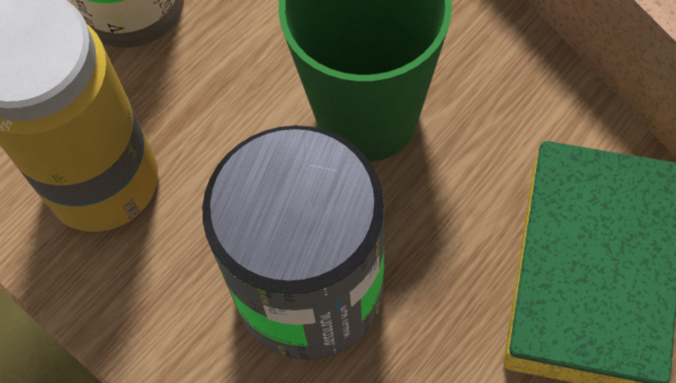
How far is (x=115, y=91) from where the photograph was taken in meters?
0.441

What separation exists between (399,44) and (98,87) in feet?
0.545

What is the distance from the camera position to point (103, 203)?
48.5 centimetres

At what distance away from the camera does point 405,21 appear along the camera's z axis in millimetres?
498

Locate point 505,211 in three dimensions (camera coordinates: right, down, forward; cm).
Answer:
(8.7, 1.0, 51.6)

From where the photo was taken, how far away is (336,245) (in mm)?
394

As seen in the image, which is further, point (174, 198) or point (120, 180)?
point (174, 198)

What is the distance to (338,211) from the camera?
0.400 metres

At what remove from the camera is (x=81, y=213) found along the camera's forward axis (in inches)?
19.32

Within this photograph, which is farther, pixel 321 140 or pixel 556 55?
pixel 556 55

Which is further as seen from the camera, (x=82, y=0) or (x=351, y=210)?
(x=82, y=0)

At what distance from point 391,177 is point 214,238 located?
15.2 cm

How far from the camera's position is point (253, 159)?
0.410 meters

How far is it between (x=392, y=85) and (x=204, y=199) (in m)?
0.098

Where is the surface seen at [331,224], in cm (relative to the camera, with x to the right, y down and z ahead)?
(-0.3, 1.3, 39.7)

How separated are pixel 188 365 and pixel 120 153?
0.109 m

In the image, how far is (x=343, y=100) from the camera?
1.492ft
